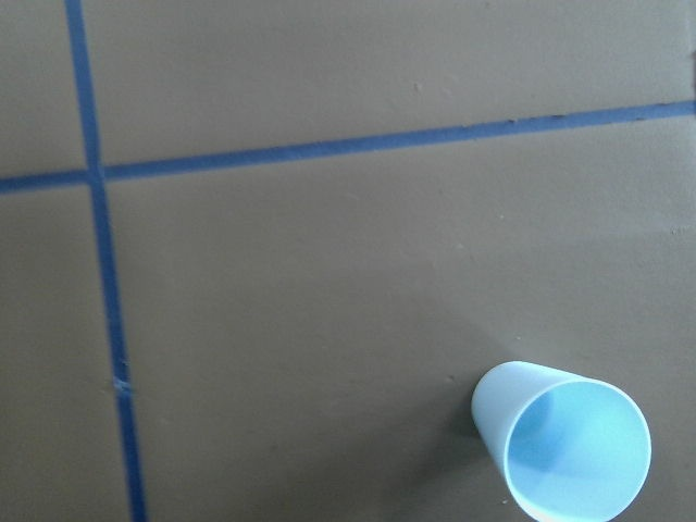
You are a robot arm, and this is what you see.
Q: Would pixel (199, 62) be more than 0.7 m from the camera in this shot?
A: no
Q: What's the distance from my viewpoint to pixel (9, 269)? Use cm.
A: 31.3
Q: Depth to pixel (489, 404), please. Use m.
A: 0.293
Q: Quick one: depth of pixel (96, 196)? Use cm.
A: 31.5
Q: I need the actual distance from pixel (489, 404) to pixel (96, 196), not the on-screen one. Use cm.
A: 27.0
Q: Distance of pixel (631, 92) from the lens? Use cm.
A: 33.8
